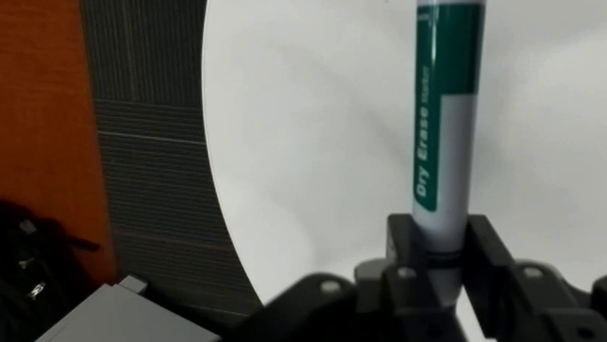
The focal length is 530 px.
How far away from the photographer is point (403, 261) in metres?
0.133

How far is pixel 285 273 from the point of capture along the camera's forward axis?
383 mm

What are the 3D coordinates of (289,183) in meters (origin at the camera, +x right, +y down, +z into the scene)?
(-0.009, 0.009, 0.359)

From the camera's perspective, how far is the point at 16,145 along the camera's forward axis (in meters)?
1.391

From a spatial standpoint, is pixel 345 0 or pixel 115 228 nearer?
pixel 345 0

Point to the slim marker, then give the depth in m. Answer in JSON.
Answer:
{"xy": [447, 110], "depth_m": 0.140}

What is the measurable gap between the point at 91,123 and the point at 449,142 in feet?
4.206

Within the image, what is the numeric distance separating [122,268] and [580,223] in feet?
4.229

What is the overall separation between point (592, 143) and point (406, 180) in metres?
0.109

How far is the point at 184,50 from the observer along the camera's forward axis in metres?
1.171

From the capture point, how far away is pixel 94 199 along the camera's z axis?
137.1 centimetres

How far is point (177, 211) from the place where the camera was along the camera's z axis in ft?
4.290

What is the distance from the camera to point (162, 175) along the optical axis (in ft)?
4.231

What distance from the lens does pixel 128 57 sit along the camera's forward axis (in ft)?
3.990

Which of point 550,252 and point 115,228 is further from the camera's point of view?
point 115,228

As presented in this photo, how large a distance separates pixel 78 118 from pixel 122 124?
11.8 centimetres

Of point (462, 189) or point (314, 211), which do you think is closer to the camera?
point (462, 189)

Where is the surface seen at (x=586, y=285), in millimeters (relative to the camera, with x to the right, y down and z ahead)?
(177, 72, 321)
